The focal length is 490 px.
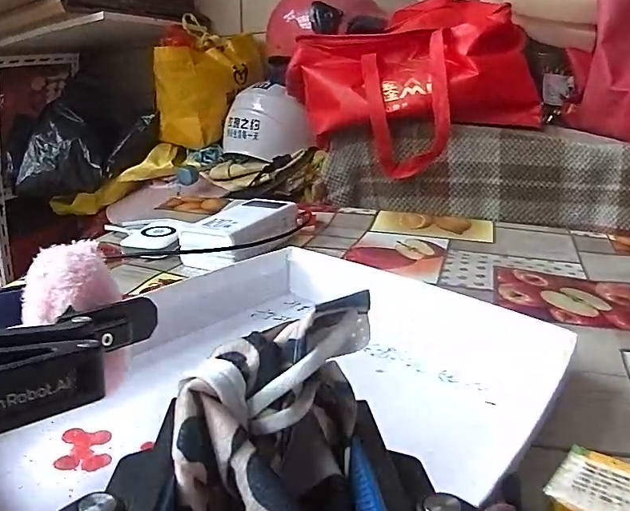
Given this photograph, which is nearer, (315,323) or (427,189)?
(315,323)

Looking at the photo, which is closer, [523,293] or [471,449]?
[471,449]

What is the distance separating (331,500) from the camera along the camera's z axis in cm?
9.6

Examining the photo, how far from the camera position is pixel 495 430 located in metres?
0.249

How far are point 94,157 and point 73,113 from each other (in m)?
0.148

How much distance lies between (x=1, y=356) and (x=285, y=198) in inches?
31.70

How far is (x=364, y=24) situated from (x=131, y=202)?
1.994 feet

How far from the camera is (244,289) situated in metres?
0.393

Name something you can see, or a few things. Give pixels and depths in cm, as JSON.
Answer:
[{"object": "spotted cloth", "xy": [266, 463], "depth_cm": 8.9}]

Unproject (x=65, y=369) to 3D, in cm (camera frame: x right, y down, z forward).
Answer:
(-7.3, 3.3, 12.8)

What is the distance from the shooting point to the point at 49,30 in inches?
30.96

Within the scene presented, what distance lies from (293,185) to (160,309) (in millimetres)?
598

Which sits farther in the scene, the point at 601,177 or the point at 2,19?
the point at 2,19

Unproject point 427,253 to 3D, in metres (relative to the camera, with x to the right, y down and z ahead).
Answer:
(0.123, -0.002, 0.532)

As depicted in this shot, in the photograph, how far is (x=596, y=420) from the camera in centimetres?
25.4

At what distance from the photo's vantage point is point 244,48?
1030 mm

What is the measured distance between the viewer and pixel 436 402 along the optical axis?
27.7 centimetres

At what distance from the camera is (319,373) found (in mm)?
107
